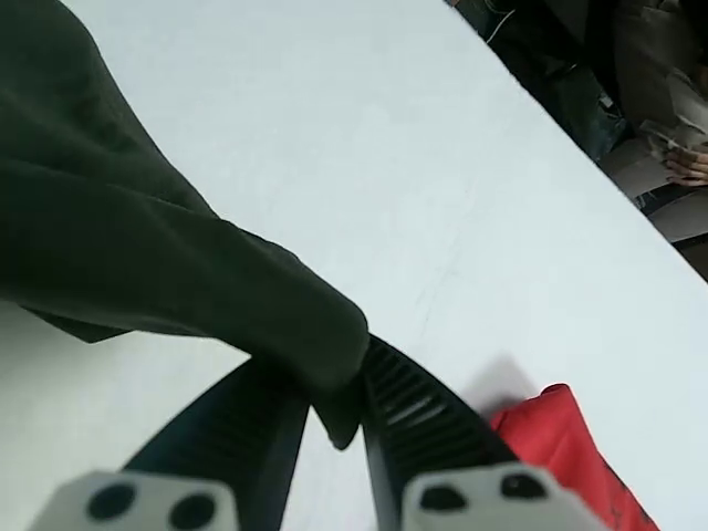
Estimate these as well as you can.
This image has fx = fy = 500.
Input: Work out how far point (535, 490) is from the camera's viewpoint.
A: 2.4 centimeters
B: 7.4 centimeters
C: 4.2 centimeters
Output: B
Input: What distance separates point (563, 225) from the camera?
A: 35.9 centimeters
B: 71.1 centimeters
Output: A
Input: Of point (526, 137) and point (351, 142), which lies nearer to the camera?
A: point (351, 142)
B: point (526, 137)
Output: A
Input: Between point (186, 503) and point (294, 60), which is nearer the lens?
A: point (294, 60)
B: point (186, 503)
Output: B
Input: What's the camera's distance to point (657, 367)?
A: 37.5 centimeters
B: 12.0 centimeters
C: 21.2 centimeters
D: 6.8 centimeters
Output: A
